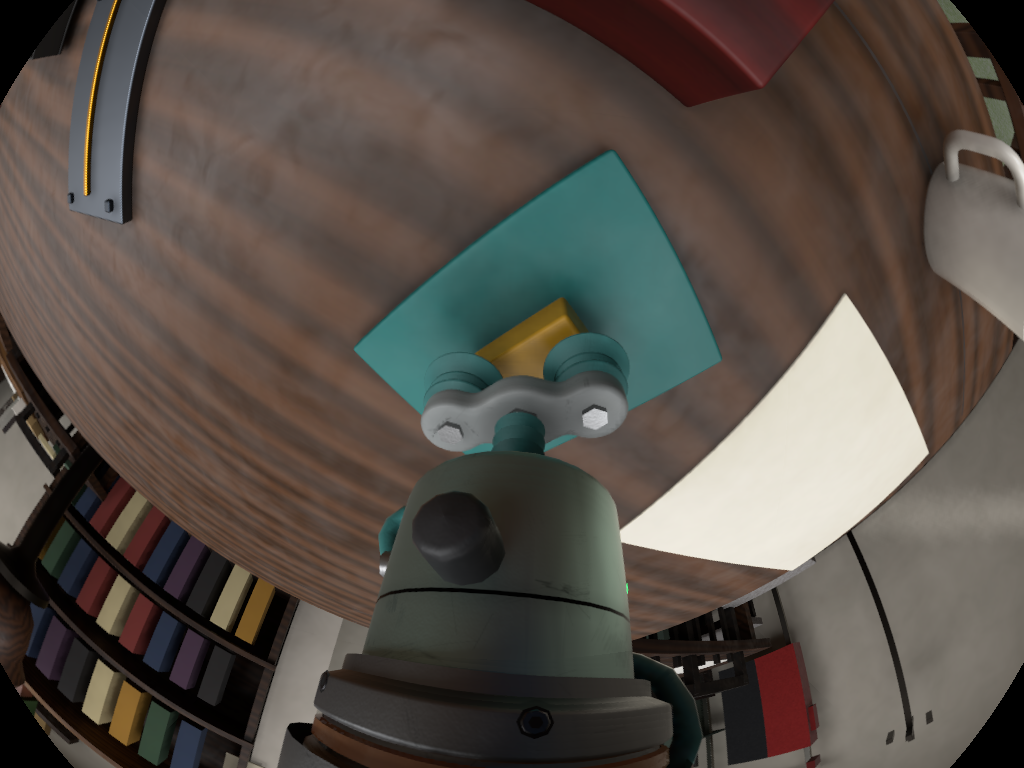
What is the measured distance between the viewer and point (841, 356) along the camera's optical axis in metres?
0.156

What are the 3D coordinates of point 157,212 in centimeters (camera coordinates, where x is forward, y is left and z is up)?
(12.9, 24.1, 11.7)

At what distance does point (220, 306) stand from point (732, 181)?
11.76 inches

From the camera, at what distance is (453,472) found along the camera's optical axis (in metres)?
0.067

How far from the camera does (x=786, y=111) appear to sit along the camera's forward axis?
0.297ft

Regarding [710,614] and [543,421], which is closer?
[543,421]

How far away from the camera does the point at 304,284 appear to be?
16.2 centimetres

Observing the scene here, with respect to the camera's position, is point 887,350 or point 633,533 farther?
point 633,533

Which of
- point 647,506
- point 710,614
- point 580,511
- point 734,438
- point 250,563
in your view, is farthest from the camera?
point 710,614

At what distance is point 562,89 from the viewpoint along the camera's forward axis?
0.105 metres

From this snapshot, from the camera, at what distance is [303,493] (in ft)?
0.927

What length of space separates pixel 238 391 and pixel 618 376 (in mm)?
266

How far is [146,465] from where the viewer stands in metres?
0.339

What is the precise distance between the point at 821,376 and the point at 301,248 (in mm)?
318

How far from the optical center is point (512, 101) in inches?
4.32

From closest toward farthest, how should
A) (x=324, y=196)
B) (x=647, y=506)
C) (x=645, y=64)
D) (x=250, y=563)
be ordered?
(x=645, y=64) → (x=324, y=196) → (x=647, y=506) → (x=250, y=563)

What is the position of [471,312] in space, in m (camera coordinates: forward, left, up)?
(0.157, 0.018, 0.033)

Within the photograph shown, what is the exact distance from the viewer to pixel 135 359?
0.679 feet

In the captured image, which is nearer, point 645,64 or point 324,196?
point 645,64

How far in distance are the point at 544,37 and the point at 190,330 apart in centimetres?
28.8

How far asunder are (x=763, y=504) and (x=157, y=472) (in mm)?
794

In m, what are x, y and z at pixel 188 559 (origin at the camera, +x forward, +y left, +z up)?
(1.031, 1.571, -0.852)

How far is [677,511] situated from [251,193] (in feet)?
1.179
